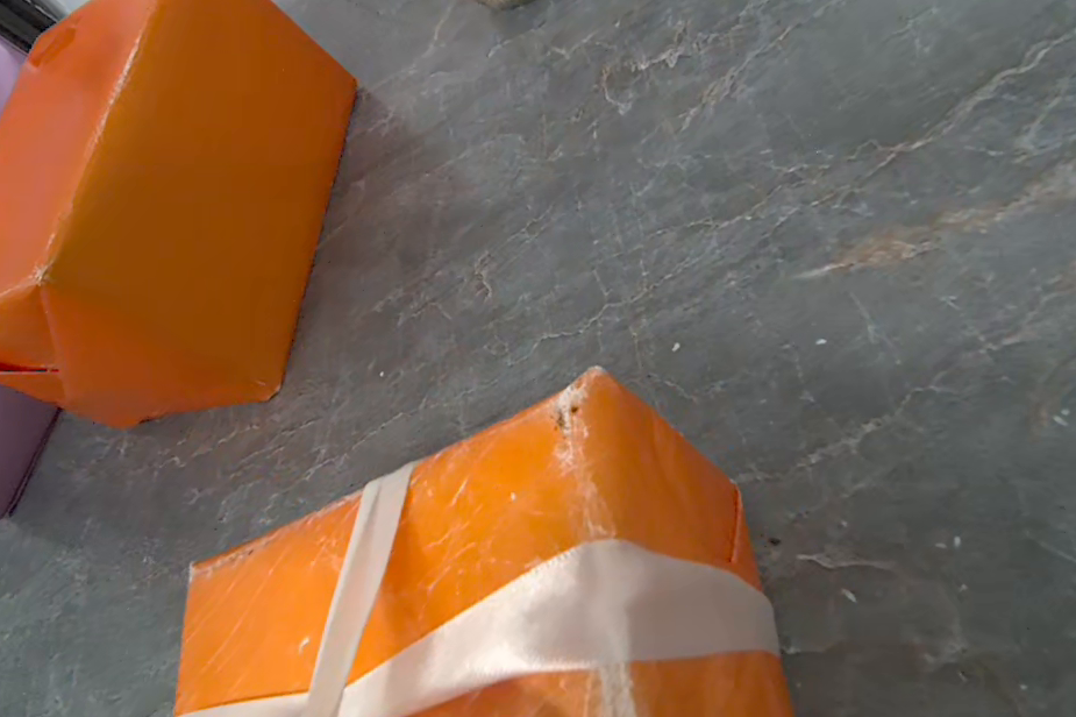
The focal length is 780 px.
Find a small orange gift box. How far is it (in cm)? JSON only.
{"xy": [119, 271], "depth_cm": 30.6}
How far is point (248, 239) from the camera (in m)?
0.359
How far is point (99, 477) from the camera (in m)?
0.424
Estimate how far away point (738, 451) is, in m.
0.225
